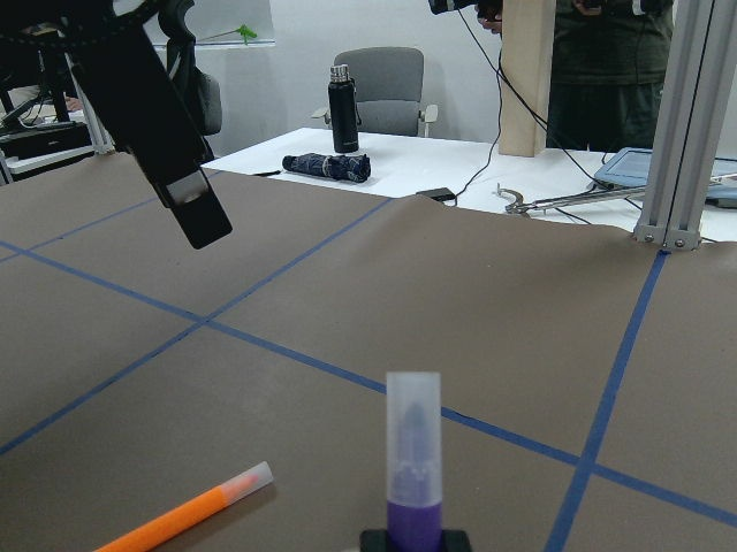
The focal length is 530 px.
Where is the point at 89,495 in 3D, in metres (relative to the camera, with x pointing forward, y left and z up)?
(0.387, 0.204, -0.162)

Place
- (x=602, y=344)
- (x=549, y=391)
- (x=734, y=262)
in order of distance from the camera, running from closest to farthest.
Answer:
1. (x=549, y=391)
2. (x=602, y=344)
3. (x=734, y=262)

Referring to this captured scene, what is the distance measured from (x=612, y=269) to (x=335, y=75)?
0.997 metres

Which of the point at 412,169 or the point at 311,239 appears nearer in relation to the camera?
the point at 311,239

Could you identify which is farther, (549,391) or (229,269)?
(229,269)

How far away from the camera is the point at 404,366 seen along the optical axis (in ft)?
1.599

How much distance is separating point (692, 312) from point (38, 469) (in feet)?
1.965

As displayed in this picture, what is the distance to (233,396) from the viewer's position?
47.1cm

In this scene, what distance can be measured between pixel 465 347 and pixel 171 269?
1.352ft

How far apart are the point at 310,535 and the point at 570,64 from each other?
4.666ft

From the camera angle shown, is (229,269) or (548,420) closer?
(548,420)

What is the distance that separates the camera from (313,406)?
450mm

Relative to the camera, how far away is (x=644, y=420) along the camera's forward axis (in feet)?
1.331

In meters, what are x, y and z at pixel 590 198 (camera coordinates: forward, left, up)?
(0.989, -0.412, 0.141)

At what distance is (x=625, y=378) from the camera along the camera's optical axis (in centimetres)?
44.8

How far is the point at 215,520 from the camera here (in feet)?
1.180

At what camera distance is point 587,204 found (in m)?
1.016

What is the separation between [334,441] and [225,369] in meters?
0.147

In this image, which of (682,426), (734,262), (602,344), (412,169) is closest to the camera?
(682,426)

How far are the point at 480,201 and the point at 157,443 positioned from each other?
0.815m

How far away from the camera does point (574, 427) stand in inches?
15.98

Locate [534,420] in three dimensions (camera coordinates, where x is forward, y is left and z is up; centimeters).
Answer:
(41.5, -13.0, -11.4)

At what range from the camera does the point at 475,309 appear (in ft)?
1.830
